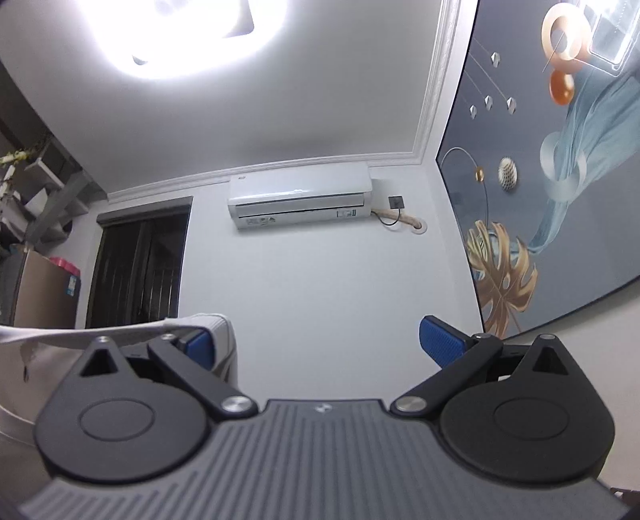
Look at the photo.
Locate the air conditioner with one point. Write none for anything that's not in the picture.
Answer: x=300, y=196
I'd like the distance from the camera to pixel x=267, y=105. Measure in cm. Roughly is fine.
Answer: ~139 centimetres.
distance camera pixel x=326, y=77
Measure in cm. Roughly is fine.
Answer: ~126 centimetres.
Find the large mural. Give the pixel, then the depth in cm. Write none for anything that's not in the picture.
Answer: x=552, y=180, 61 centimetres
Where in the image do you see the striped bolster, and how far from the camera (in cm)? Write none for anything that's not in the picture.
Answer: none
